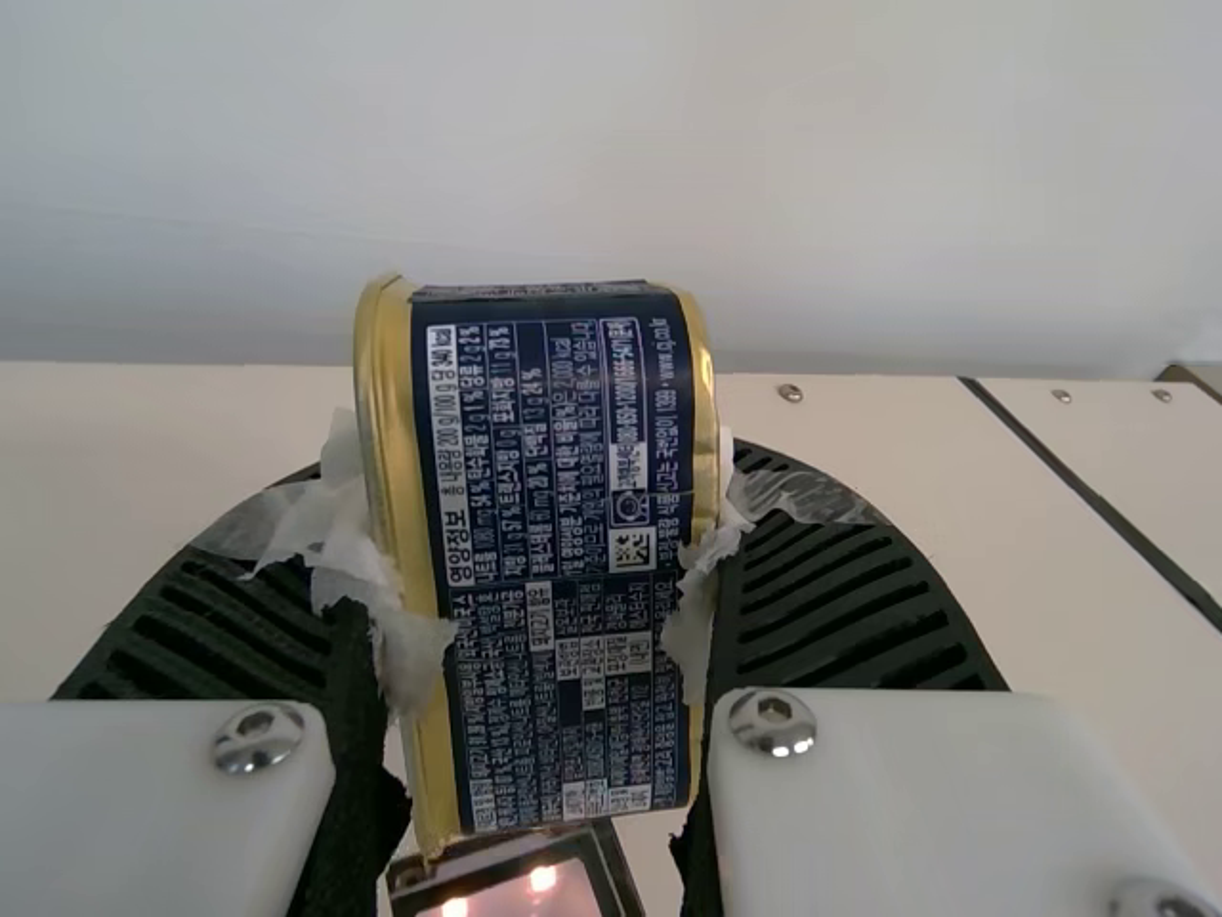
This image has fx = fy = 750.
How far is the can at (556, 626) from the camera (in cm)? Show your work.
Actual span ~ 8.1 cm
Edges: (525, 285), (575, 820)
Apparent span = sqrt((575 - 525)**2 + (820 - 285)**2) = 537 px
Depth = focal length * actual span / apparent span = 750 * 8.1 / 537 = 11.3 cm
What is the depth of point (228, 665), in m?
0.08
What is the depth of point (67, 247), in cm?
28.7
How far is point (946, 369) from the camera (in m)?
0.55
